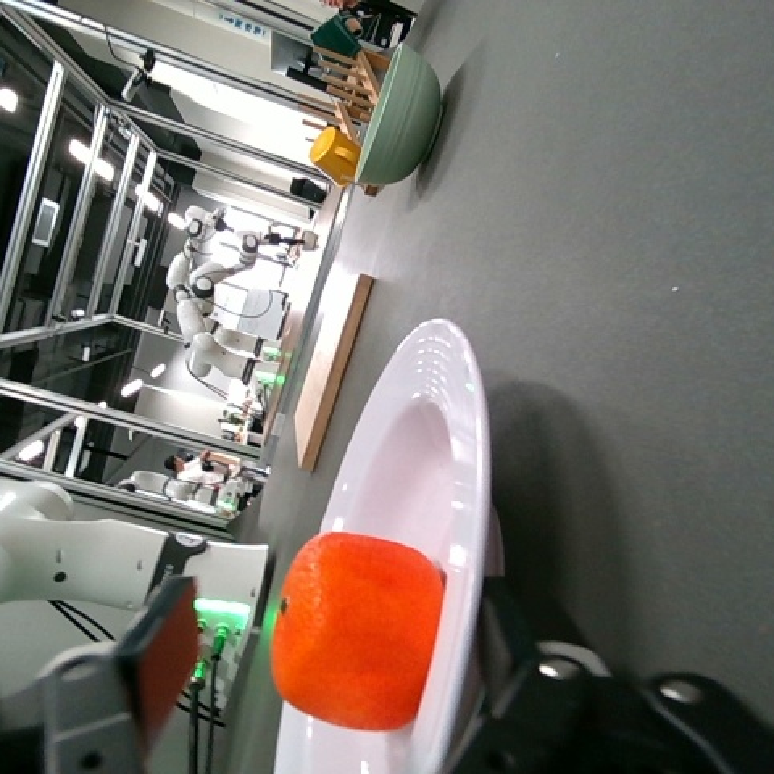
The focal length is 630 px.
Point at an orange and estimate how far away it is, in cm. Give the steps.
Position in the image: (362, 595)
Edge pixels: (336, 723), (375, 537)
Size in pixels = sqrt((375 - 336)^2 + (723 - 537)^2) = 190 px
Physical size: about 6.3 cm
Distance from the camera = focal length * physical size / size in pixels = 630 * 6.3 / 190 = 20.9 cm
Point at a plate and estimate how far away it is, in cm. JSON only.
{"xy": [411, 484], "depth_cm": 28.6}
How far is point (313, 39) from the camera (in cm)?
110.0
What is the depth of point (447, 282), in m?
0.385
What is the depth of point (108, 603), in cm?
81.8
